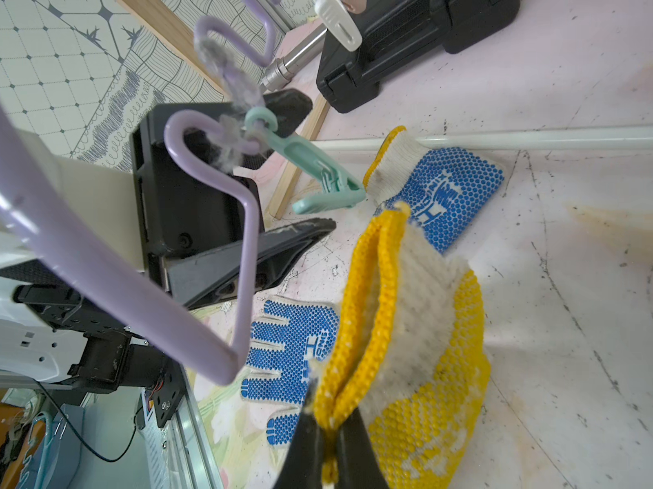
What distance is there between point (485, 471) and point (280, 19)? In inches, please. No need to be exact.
~36 in
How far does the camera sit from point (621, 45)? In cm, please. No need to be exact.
~21 cm
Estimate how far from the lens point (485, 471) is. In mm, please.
~178 mm
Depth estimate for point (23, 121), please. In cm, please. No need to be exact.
~51 cm
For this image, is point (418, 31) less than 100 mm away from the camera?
no
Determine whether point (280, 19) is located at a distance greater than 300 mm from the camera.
yes
